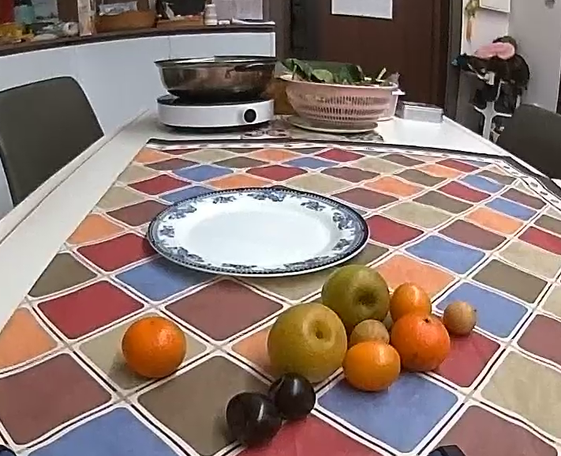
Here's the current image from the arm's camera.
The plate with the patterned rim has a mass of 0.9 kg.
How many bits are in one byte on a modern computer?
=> Eight bits
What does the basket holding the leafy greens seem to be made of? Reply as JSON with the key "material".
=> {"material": "plastic"}
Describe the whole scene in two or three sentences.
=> A table with a colourful diamond-patterned covering holds an empty plate with a blue decorated rim, with several round fruits in front of it. Farther back are a metal pan on a white portable cooker and a pink basket of leafy greens. Dark chairs stand on either side of the table, with a counter and a brown door in the background.
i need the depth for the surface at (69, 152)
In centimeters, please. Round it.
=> Around 102 cm.
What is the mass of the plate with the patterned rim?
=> 0.9 kg
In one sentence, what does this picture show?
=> It shows a dining table set with a plate, assorted fruits, a pan on a portable cooker and a basket of greens.
